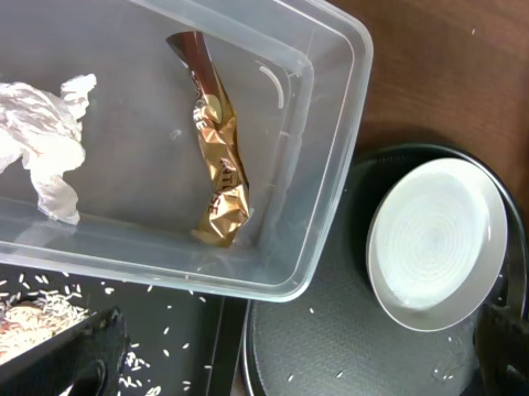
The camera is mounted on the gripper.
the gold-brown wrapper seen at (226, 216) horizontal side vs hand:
left
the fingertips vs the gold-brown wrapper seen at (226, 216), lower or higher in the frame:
lower
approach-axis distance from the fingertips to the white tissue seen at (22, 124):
0.14 m
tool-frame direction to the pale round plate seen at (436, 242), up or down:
down
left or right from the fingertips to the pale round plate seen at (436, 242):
right
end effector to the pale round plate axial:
0.27 m
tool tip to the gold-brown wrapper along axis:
0.17 m
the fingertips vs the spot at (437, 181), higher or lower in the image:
lower
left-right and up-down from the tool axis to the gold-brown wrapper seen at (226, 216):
left: 0.06 m, then down: 0.06 m
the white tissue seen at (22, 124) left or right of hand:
left
